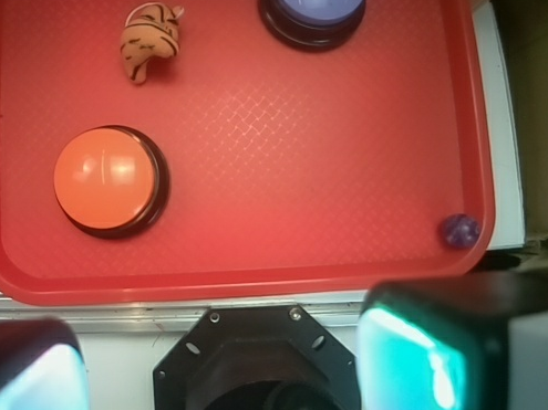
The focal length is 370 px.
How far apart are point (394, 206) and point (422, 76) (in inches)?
4.59

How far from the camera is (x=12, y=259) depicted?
265 millimetres

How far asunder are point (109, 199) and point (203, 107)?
0.357 ft

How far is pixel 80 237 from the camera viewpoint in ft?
0.904

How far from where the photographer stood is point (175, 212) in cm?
28.9

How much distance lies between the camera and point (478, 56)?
31.9cm

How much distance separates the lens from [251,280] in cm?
28.4

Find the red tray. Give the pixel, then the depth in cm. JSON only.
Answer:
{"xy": [221, 159], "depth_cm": 29.8}

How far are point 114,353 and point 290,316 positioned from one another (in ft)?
0.473

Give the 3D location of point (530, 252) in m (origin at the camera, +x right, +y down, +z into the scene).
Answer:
(0.224, 0.041, 0.328)

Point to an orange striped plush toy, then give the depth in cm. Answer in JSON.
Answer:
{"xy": [148, 40], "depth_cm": 26.4}

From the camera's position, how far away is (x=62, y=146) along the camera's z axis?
278 millimetres

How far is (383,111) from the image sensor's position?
321 millimetres

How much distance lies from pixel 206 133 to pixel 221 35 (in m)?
0.085

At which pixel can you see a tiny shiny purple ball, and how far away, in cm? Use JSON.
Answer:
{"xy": [459, 230], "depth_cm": 30.0}

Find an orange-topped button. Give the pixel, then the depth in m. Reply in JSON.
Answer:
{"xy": [111, 180], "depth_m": 0.249}

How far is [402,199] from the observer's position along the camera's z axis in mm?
318

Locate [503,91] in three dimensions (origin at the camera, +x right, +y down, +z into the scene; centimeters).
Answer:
(20.8, -10.3, 34.1)
